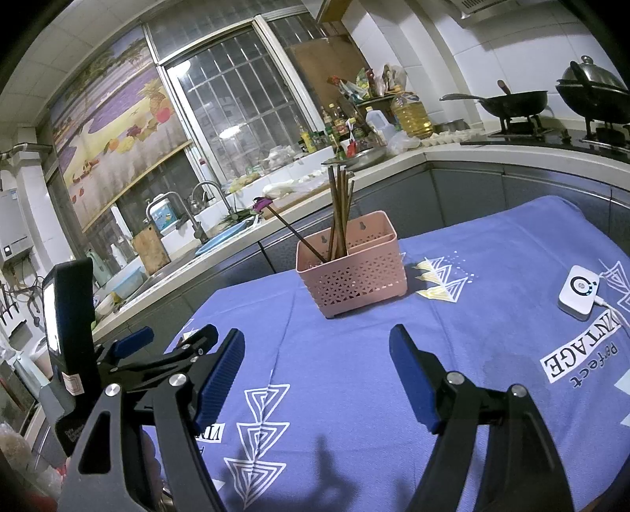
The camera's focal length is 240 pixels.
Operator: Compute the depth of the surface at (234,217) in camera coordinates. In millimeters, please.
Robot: The camera is 1157 millimeters from the surface at (234,217).
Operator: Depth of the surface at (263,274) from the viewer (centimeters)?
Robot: About 88.7 centimeters from the camera.
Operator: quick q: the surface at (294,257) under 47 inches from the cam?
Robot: yep
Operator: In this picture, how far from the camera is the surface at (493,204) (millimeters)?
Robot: I'd say 622 millimeters.
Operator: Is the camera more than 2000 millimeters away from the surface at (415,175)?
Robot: nope
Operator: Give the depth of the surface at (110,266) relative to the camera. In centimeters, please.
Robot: I'd say 124.6 centimeters.
